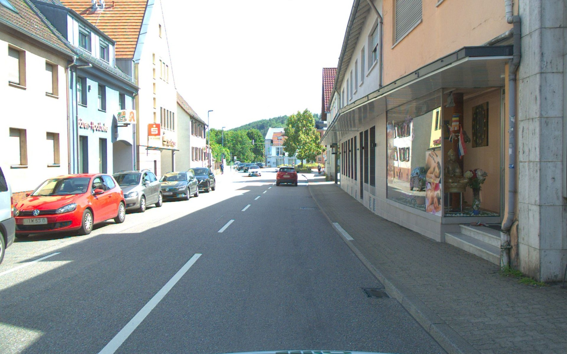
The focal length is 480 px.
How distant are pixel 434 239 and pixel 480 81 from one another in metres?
2.96

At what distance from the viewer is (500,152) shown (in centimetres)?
681

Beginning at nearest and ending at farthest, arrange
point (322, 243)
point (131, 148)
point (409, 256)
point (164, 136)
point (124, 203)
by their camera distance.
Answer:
point (409, 256) → point (322, 243) → point (124, 203) → point (131, 148) → point (164, 136)

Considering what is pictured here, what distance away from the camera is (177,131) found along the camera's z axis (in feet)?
136

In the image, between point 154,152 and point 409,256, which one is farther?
point 154,152

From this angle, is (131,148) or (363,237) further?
(131,148)

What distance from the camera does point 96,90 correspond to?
2325 centimetres

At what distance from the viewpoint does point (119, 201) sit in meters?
14.0

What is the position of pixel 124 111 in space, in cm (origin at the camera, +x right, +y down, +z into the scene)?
(-905, -329, 2639)

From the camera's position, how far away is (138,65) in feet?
100

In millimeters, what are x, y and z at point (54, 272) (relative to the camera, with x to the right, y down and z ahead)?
(-3495, 1403, 7138)

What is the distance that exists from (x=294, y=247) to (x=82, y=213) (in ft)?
17.9

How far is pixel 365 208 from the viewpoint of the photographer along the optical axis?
1730cm

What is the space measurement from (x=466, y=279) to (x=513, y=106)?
229cm

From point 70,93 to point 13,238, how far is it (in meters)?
13.8

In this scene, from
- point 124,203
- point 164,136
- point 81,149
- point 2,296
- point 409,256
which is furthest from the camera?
point 164,136

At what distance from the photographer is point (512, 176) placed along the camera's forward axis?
644cm

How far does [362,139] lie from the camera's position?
20.1 m

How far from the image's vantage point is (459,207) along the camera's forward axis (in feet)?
31.0

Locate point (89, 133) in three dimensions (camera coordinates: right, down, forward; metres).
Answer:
(-9.39, -1.82, 22.52)

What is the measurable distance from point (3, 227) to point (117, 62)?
21.8 meters

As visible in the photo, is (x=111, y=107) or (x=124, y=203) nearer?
(x=124, y=203)

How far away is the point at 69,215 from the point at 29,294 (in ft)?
20.5
